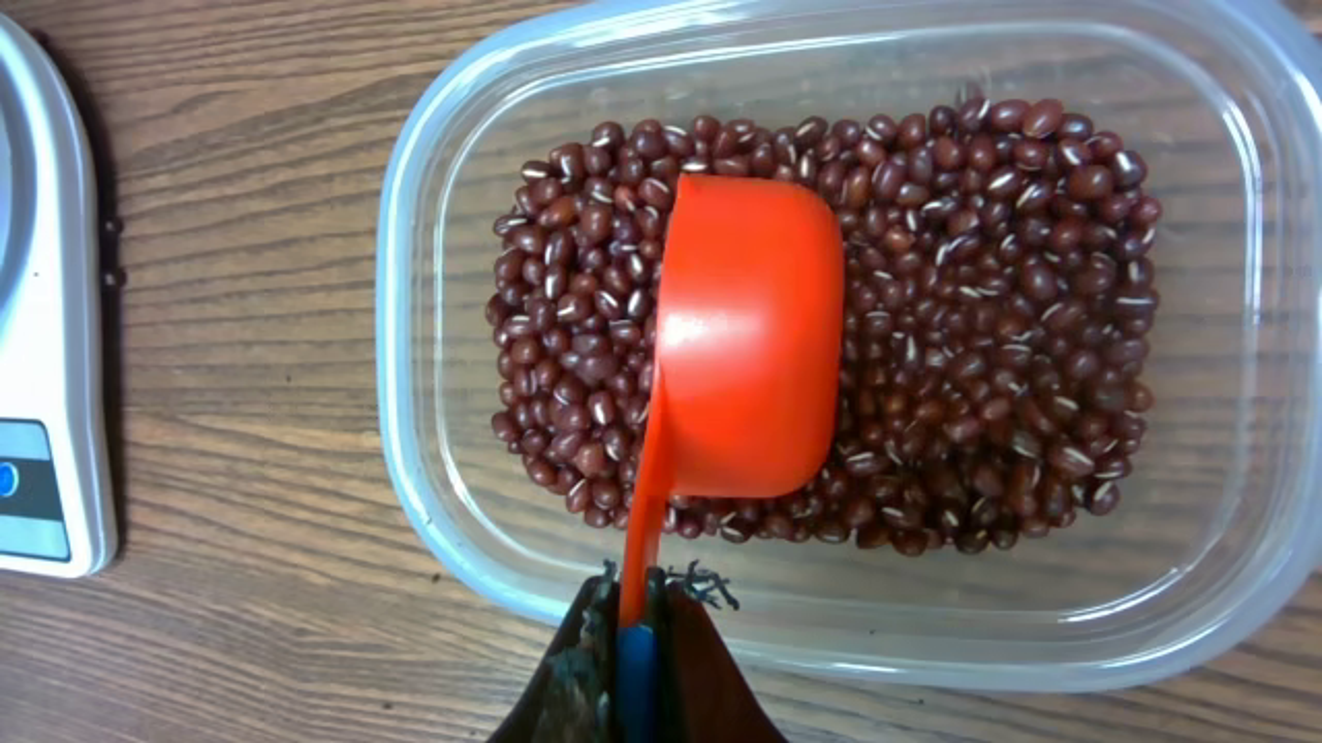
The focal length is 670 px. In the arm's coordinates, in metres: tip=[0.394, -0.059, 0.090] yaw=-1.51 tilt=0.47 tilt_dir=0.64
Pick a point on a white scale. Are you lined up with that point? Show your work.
White scale: at (56, 512)
Spot straight below the gripper: (724, 515)
Error right in the picture ≈ -0.254 m
Error up in the picture ≈ -0.026 m
Picture right, in the arm's axes = (cos(yaw), sin(yaw)) = (cos(-1.51), sin(-1.51)) = (0.061, -0.998)
Picture up, in the arm's axes = (-sin(yaw), cos(yaw)) = (0.998, 0.061)
Move = error right × picture right + error up × picture up = -0.254 × (0.061, -0.998) + (-0.026) × (0.998, 0.061) = (-0.041, 0.252) m
Target = tip + move = (0.394, -0.059) + (-0.041, 0.252) = (0.353, 0.193) m
Length of the move = √((-0.041)² + 0.252²) = 0.255 m
Lined up (within 0.02 m)? 0.255 ≥ 0.02, so no
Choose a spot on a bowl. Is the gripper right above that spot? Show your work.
Bowl: at (1108, 605)
Spot straight below the gripper: (724, 515)
Error right in the picture ≈ 0.090 m
Error up in the picture ≈ -0.025 m
Picture right, in the arm's axes = (cos(yaw), sin(yaw)) = (cos(-1.51), sin(-1.51)) = (0.061, -0.998)
Picture up, in the arm's axes = (-sin(yaw), cos(yaw)) = (0.998, 0.061)
Move = error right × picture right + error up × picture up = 0.090 × (0.061, -0.998) + (-0.025) × (0.998, 0.061) = (-0.019, -0.091) m
Target = tip + move = (0.394, -0.059) + (-0.019, -0.091) = (0.375, -0.150) m
Length of the move = √((-0.019)² + (-0.091)²) = 0.093 m
Lined up (within 0.02 m)? 0.093 ≥ 0.02, so no
